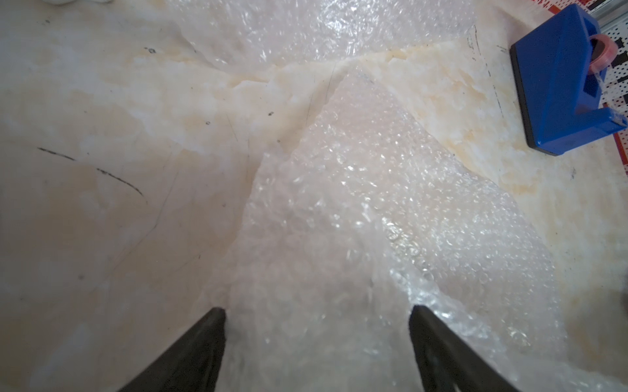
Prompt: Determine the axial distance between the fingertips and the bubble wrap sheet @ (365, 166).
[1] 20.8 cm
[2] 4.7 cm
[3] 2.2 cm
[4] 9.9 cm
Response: [4]

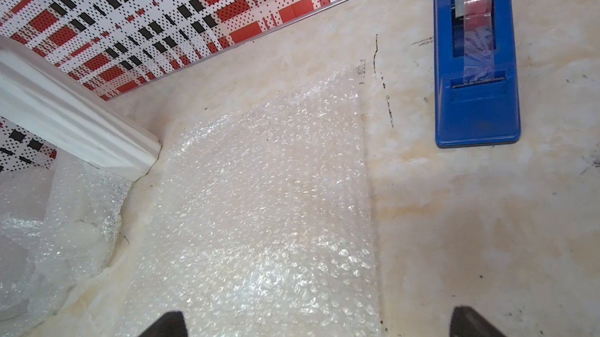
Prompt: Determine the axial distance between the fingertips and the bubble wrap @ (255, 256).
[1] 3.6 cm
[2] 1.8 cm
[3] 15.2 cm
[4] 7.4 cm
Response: [3]

